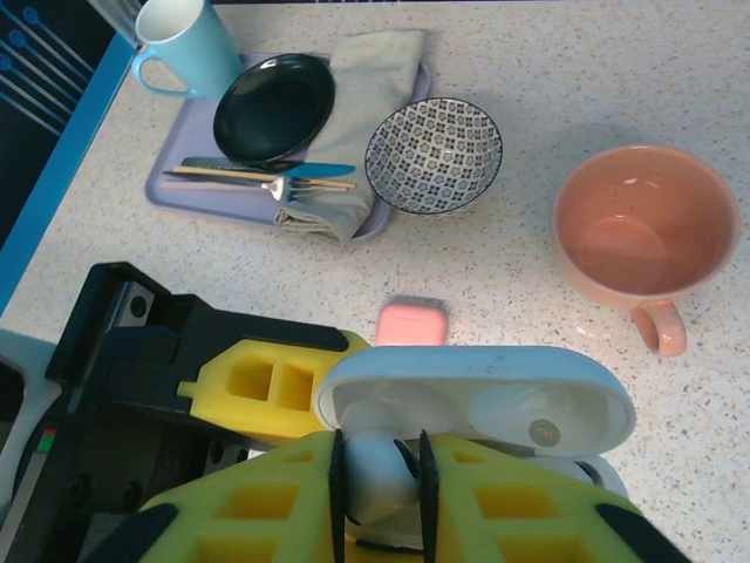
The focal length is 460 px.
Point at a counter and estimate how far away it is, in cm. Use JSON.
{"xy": [703, 388], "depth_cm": 33.6}
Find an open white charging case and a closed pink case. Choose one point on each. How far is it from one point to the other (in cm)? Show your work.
Open white charging case: at (469, 400), depth ≈ 9.0 cm
Closed pink case: at (413, 323), depth ≈ 39.0 cm
Difference across the image ≈ 1.5 cm
Depth difference = 39.0 − 9.0 = 30.0 cm
Distance = √(difference across the image² + depth difference²) = √(1.5² + 30.0²) = 30.0 cm
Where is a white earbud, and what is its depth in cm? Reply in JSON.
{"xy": [377, 481], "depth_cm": 8.5}
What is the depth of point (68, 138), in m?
0.64
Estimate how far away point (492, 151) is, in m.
0.39
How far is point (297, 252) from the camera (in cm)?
46.7
